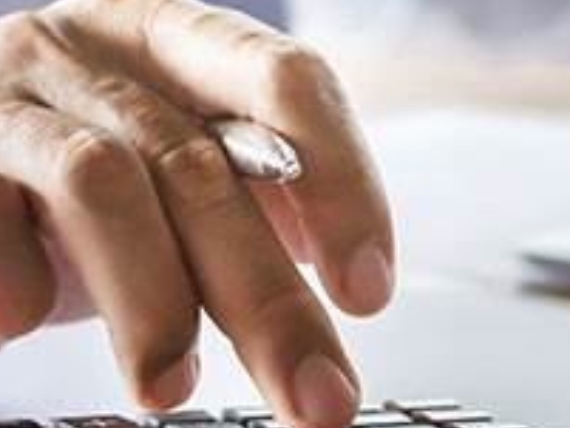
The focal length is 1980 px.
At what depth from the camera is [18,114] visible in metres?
0.54

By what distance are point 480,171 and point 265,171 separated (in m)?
0.47

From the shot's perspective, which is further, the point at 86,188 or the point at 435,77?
the point at 435,77

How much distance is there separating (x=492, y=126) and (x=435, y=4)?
0.76 ft

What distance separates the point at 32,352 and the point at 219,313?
195 millimetres

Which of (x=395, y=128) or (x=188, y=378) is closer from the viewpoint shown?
(x=188, y=378)

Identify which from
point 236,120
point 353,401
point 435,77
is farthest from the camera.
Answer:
point 435,77

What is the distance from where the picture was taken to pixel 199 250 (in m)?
0.49

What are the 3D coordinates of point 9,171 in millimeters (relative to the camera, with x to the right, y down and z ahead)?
(-71, -11, 524)

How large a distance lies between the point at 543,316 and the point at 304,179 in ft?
0.78

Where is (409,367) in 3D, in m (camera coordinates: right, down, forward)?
(0.04, 0.05, 0.65)

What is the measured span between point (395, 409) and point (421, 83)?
793 mm

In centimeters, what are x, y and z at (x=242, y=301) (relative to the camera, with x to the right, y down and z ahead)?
(-1, 2, 48)

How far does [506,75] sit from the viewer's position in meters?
1.30

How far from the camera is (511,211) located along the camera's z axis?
0.89 meters

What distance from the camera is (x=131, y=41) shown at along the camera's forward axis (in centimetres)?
59

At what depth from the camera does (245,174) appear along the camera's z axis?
1.70ft

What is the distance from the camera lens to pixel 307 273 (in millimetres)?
519

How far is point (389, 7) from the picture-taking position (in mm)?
1290

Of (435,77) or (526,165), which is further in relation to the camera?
(435,77)

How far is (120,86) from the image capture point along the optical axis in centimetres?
55

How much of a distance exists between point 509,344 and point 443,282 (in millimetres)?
100

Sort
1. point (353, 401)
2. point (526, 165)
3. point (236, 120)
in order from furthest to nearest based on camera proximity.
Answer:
point (526, 165), point (236, 120), point (353, 401)
